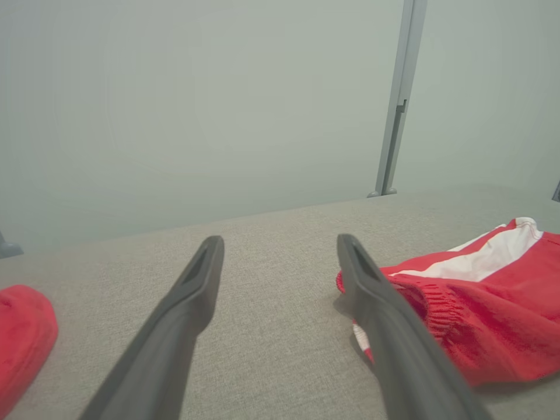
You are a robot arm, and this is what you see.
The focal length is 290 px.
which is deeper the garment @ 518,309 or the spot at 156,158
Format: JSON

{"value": "spot at 156,158"}

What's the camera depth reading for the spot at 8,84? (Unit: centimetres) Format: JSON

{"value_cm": 50.7}

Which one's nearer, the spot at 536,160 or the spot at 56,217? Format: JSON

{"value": "spot at 56,217"}

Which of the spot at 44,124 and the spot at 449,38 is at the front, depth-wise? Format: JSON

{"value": "spot at 44,124"}

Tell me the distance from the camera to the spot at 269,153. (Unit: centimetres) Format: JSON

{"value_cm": 72.0}

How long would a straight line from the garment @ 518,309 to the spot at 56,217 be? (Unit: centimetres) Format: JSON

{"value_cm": 79.1}

